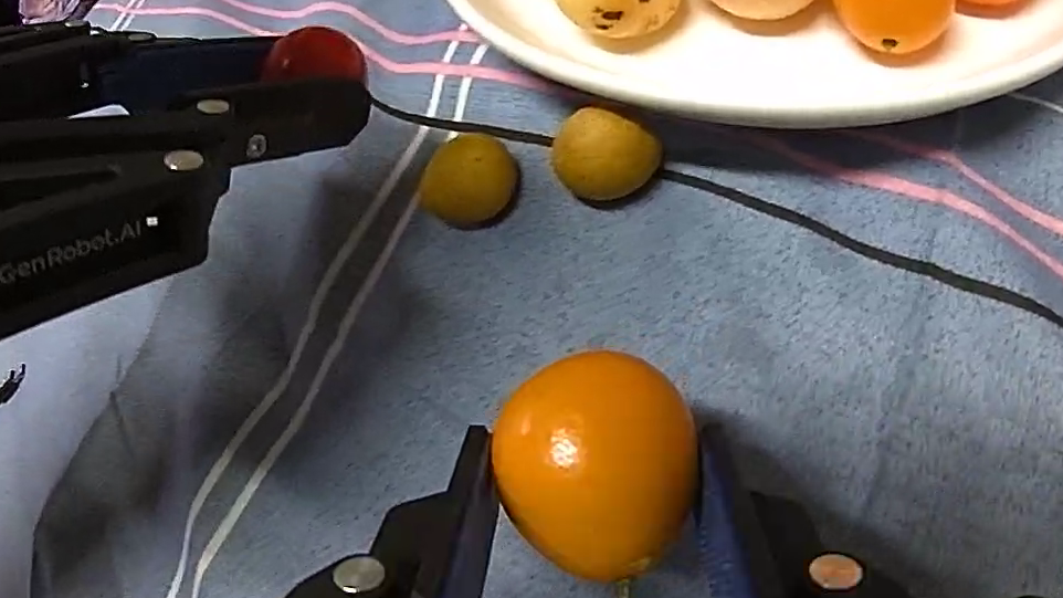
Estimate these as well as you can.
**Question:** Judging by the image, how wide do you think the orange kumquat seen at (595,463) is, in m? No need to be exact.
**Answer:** approx. 0.04 m

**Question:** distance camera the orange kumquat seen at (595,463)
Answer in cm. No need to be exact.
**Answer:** approx. 10 cm

